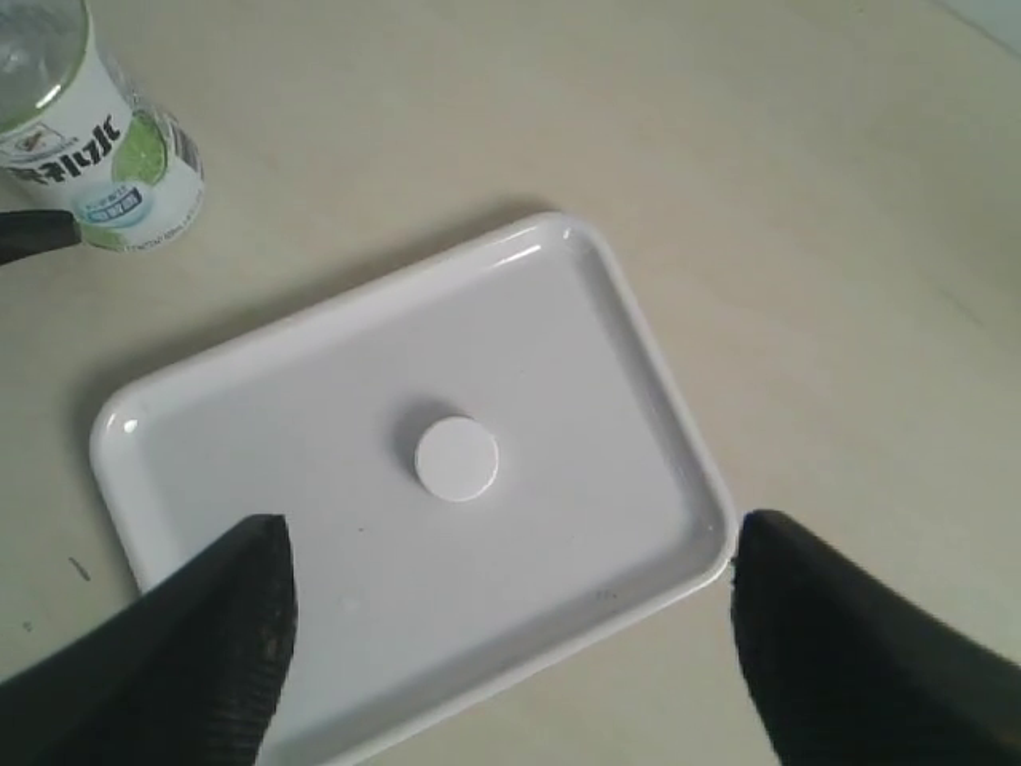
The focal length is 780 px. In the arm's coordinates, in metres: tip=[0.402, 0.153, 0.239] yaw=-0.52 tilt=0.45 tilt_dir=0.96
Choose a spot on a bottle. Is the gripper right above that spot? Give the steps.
Bottle: pixel (90, 150)
Spot straight below the gripper: (477, 471)
Gap right in the image ≈ -0.146 m
Gap up in the image ≈ 0.120 m
Image right, in the arm's axes = (cos(yaw), sin(yaw)) = (cos(-0.52), sin(-0.52)) = (0.868, -0.497)
Image up, in the arm's axes = (-sin(yaw), cos(yaw)) = (0.497, 0.868)
Move = gap right × image right + gap up × image up = -0.146 × (0.868, -0.497) + 0.120 × (0.497, 0.868) = (-0.067, 0.177) m
Goal = tip + move = (0.402, 0.153) + (-0.067, 0.177) = (0.335, 0.330) m
Distance to move = √((-0.067)² + 0.177²) = 0.189 m
Lined up (within 0.02 m)? 0.189 ≥ 0.02, so no
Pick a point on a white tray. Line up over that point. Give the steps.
White tray: pixel (434, 602)
Spot straight below the gripper: (477, 471)
Gap right in the image ≈ -0.019 m
Gap up in the image ≈ -0.061 m
Image right, in the arm's axes = (cos(yaw), sin(yaw)) = (cos(-0.52), sin(-0.52)) = (0.868, -0.497)
Image up, in the arm's axes = (-sin(yaw), cos(yaw)) = (0.497, 0.868)
Move = gap right × image right + gap up × image up = -0.019 × (0.868, -0.497) + (-0.061) × (0.497, 0.868) = (-0.047, -0.044) m
Goal = tip + move = (0.402, 0.153) + (-0.047, -0.044) = (0.355, 0.109) m
Distance to move = √((-0.047)² + (-0.044)²) = 0.064 m
Already lined up (within 0.02 m)? 0.064 ≥ 0.02, so no
